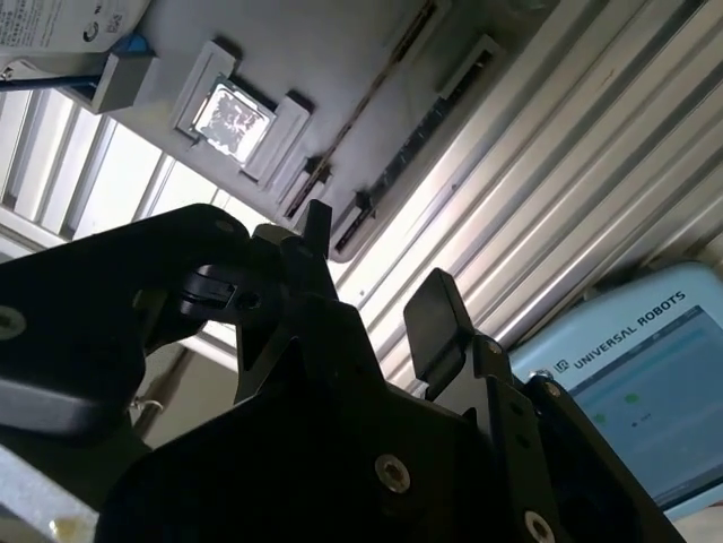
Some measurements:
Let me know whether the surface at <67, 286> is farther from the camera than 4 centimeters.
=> yep
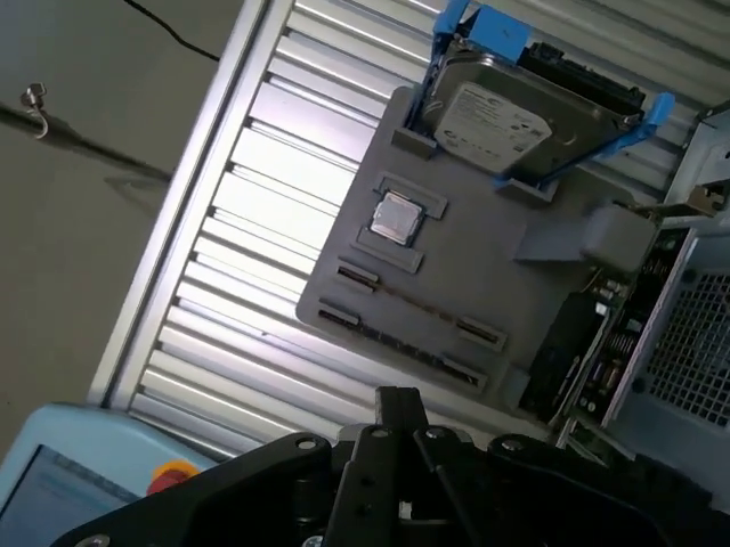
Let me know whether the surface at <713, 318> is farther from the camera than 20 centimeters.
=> yep
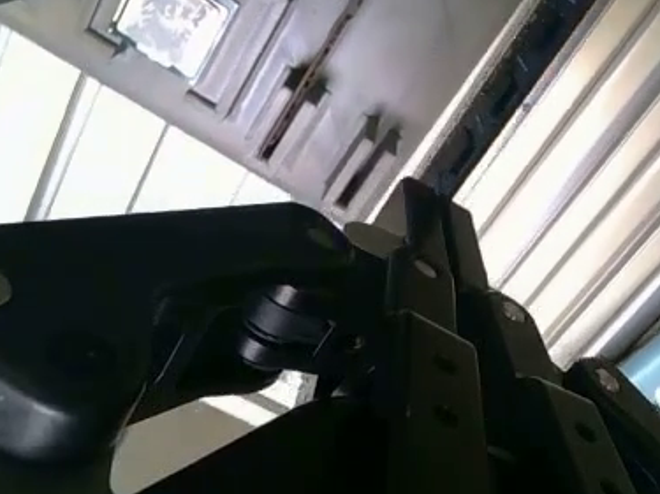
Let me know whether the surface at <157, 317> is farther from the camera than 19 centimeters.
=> nope
